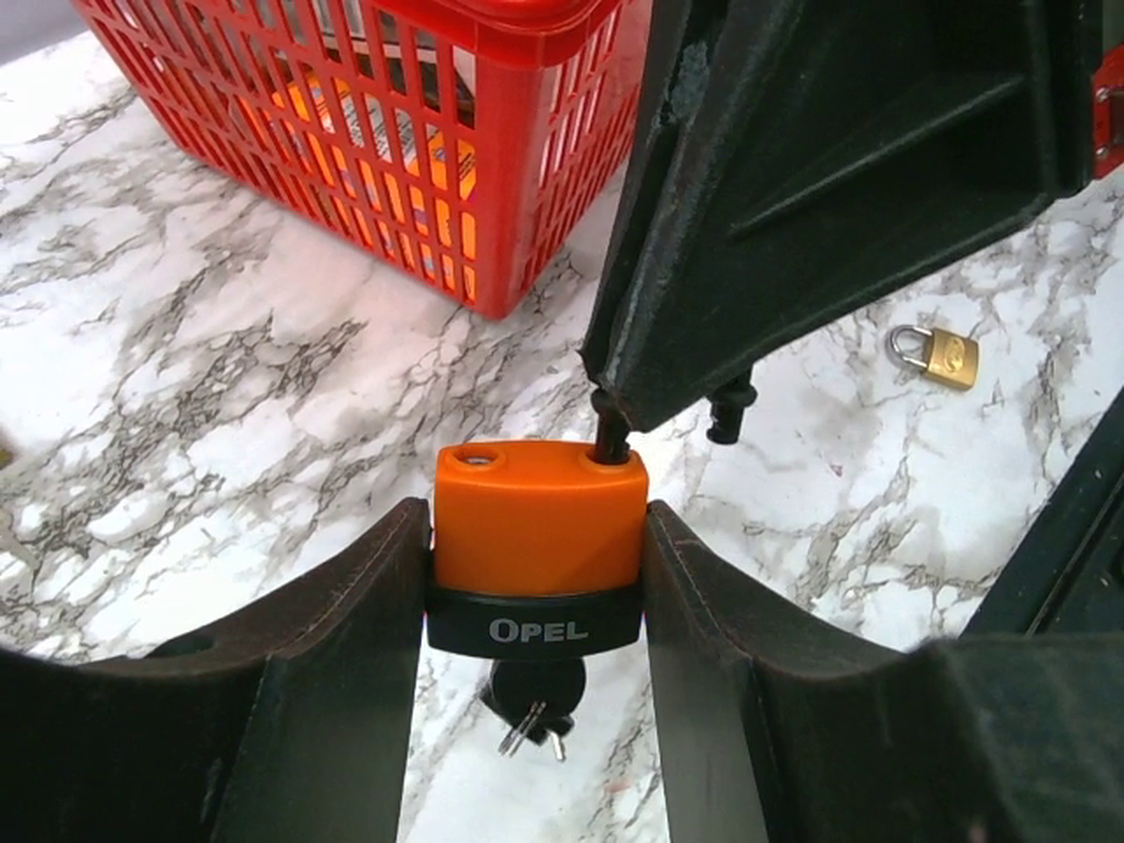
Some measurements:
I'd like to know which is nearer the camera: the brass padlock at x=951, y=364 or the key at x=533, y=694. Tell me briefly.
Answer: The key is the nearer one.
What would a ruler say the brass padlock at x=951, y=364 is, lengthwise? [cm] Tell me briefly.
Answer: That's around 5.9 cm.
